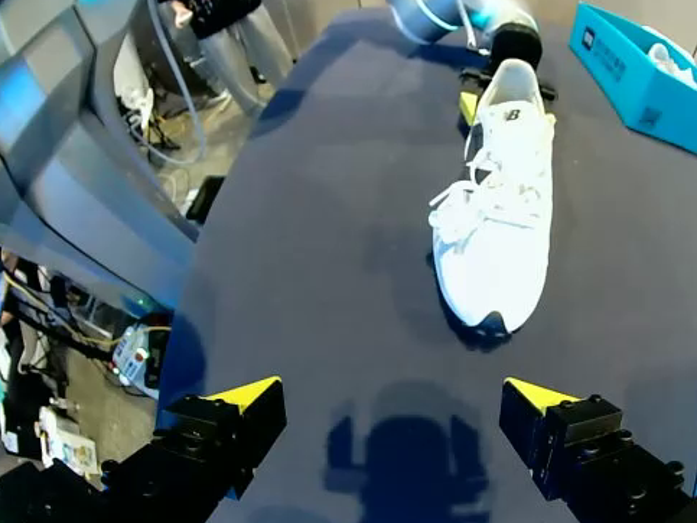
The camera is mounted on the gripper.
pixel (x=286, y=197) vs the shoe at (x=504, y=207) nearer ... shoe at (x=504, y=207)
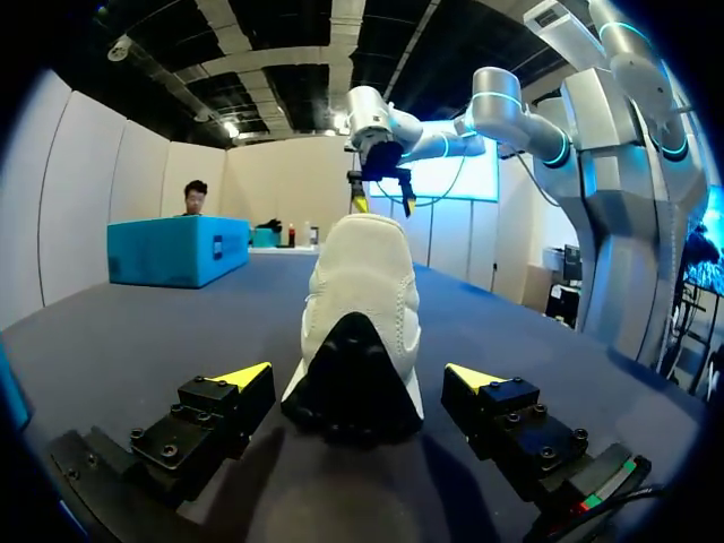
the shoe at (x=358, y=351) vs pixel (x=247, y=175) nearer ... shoe at (x=358, y=351)
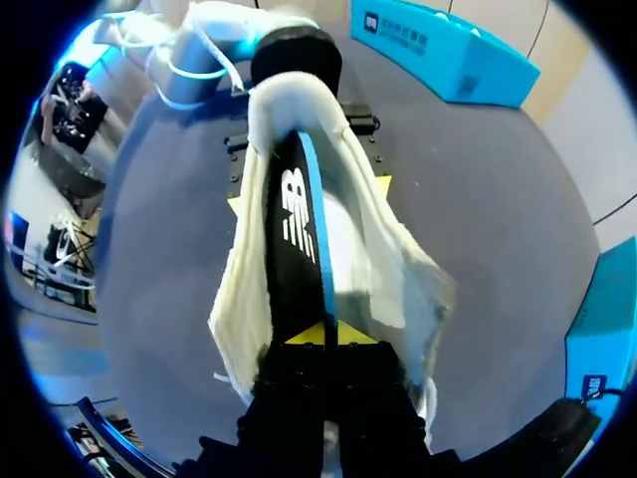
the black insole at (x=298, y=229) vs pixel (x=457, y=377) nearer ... black insole at (x=298, y=229)
